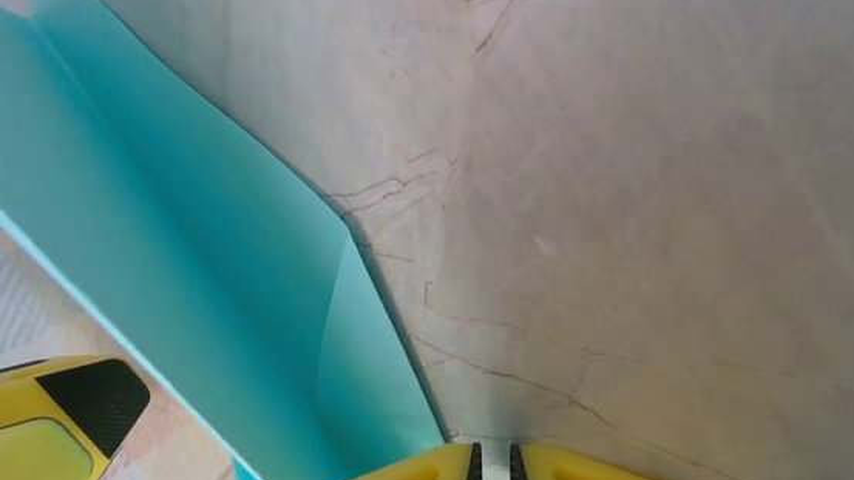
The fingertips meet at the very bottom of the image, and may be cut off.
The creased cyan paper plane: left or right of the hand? left
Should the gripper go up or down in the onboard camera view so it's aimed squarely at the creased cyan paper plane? up
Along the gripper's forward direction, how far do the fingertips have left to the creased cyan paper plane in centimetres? 3.7
